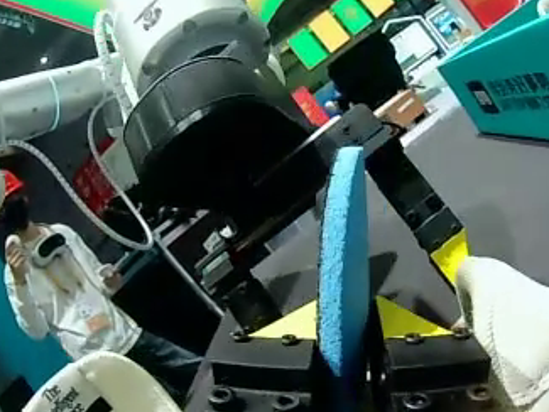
[request] depth check: the spot at pixel <48, 189> beyond the spot at pixel <303, 0>? Return JSON.
[reply] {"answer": false}
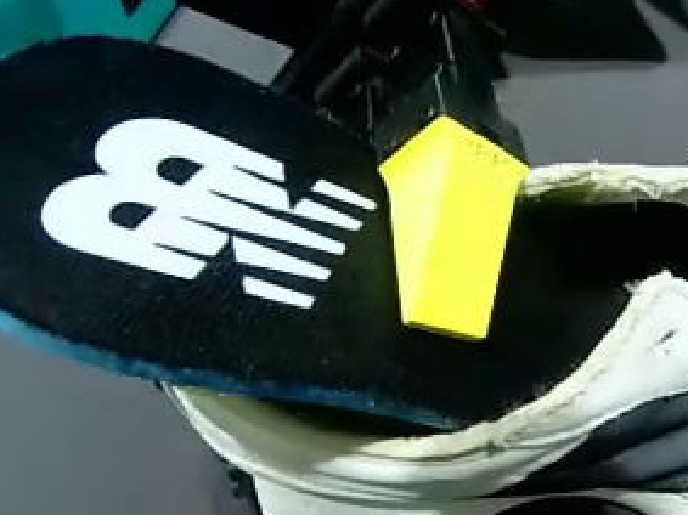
[request] depth check: the spot at pixel <489, 338> beyond the spot at pixel <239, 195>? Return JSON.
[reply] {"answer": true}
